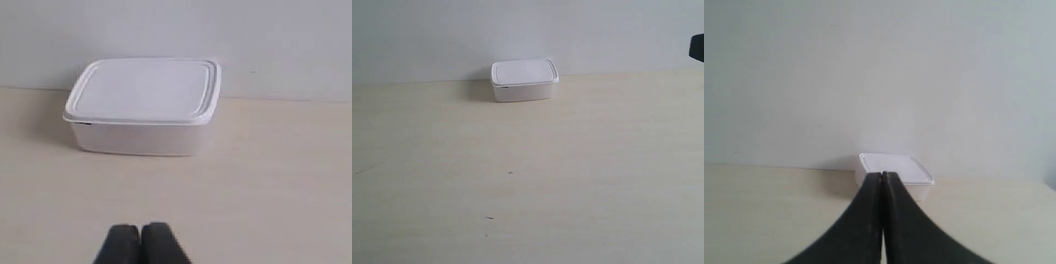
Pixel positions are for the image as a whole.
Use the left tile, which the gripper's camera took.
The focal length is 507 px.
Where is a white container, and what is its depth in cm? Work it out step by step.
Location: (146, 105)
Edges: (65, 104), (215, 108)
Size in the image = sqrt((215 - 65)^2 + (108 - 104)^2) = 150 px
Real size ≈ 19.4 cm
Depth = focal length * real size / size in the image = 507 * 19.4 / 150 = 65.6 cm
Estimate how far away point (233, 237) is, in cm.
52.9
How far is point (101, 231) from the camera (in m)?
0.56
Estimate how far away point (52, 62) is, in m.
0.77
